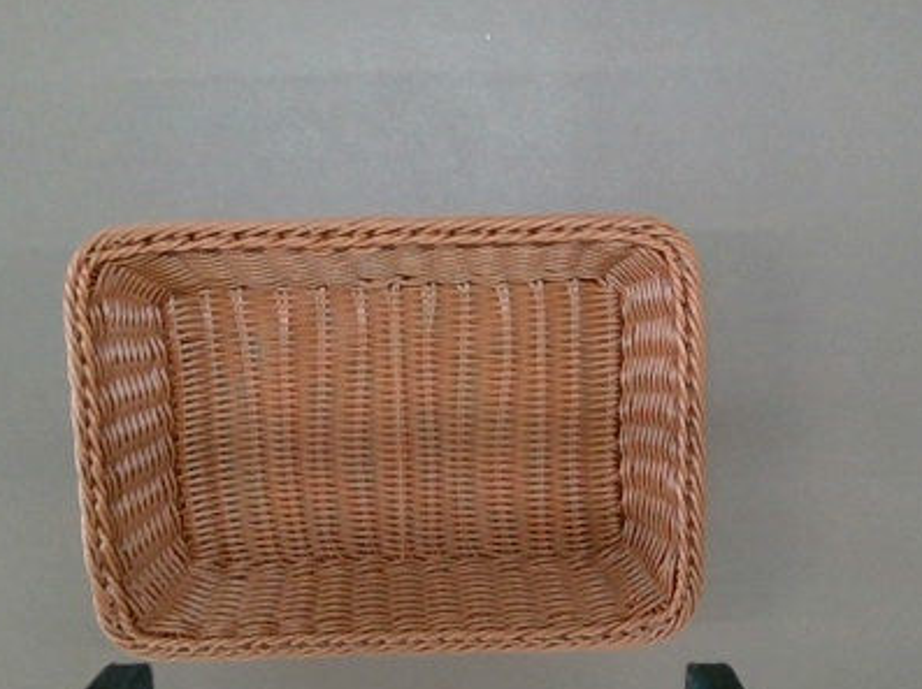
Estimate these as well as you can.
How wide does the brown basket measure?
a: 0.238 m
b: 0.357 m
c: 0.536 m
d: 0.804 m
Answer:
a
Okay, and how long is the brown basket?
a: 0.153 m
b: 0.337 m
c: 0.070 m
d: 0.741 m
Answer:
b
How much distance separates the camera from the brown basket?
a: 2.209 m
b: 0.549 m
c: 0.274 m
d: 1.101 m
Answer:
b
